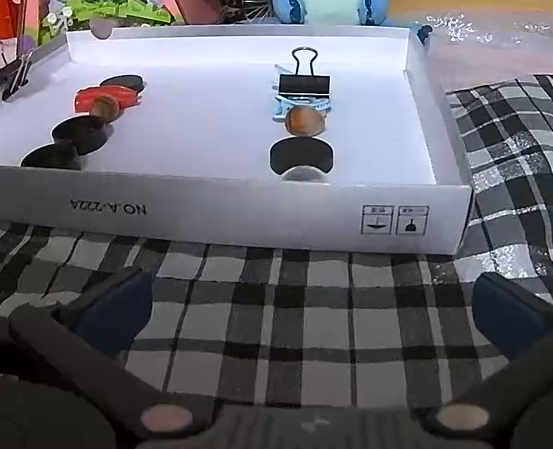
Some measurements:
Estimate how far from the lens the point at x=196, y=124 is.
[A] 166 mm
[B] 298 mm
[B]

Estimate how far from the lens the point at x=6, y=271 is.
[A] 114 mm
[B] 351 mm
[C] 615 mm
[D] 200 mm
[D]

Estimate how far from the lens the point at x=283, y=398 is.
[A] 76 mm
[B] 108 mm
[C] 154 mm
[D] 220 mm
[C]

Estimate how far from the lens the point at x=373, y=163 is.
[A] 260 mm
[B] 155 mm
[A]

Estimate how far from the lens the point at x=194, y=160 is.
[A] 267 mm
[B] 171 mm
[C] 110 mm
[A]

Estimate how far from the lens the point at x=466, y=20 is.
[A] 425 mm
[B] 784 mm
[A]

